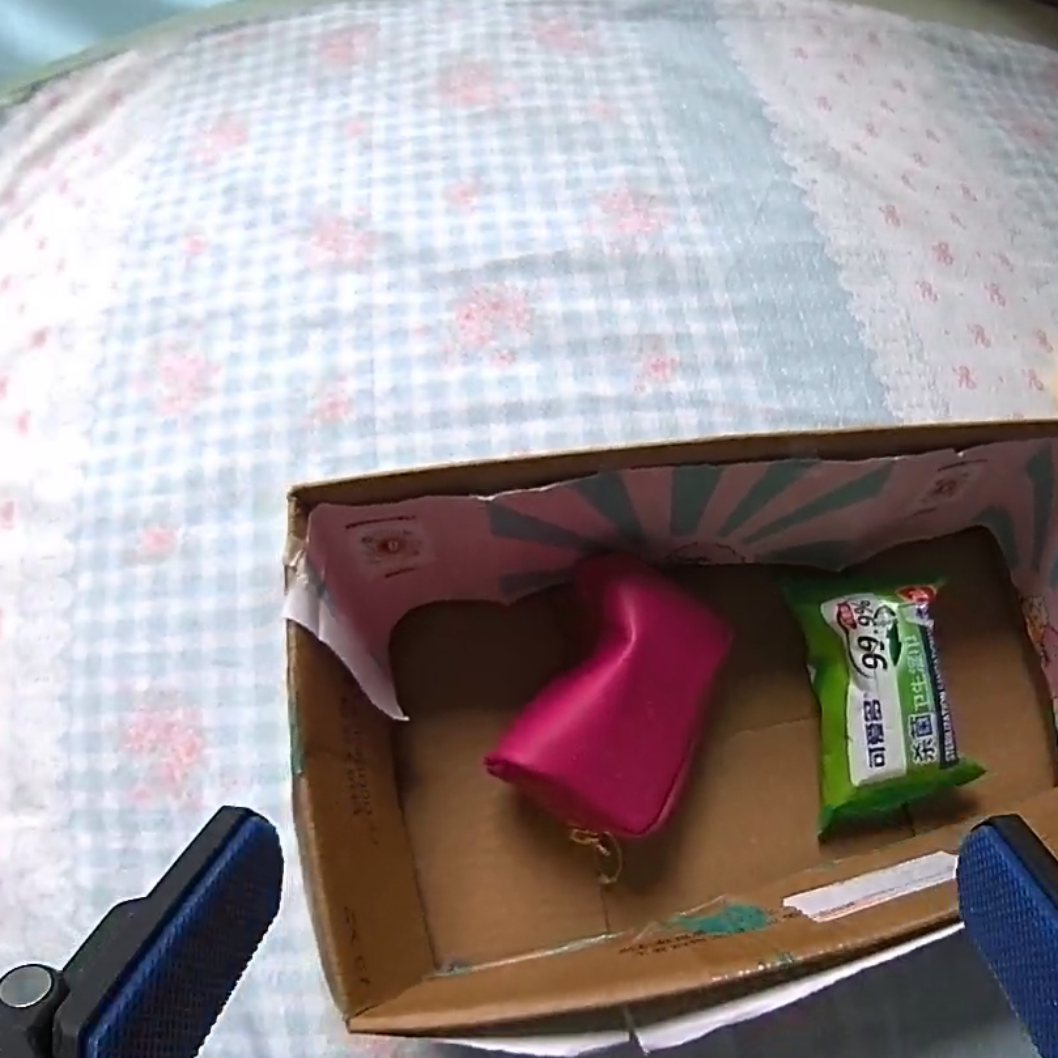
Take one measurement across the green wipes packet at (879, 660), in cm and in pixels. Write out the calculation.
Real size ≈ 9.5 cm
Edges: (866, 577), (902, 806)
Size in pixels = √((902 − 866)² + (806 − 577)²) = 232 px
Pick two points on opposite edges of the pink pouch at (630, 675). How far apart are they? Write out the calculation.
Real size ≈ 9.5 cm
Edges: (561, 819), (674, 584)
Size in pixels = √((674 − 561)² + (819 − 584)²) = 261 px
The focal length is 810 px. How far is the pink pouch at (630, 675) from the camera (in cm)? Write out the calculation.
Distance from the camera = focal length × real size ÷ size in pixels = 810 × 9.5 ÷ 261 = 29.5 cm
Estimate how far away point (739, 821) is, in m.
0.314
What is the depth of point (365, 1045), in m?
0.269
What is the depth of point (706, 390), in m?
0.385
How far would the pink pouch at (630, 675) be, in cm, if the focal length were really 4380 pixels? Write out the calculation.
Distance from the camera = focal length × real size ÷ size in pixels = 4380 × 9.5 ÷ 261 = 159.4 cm
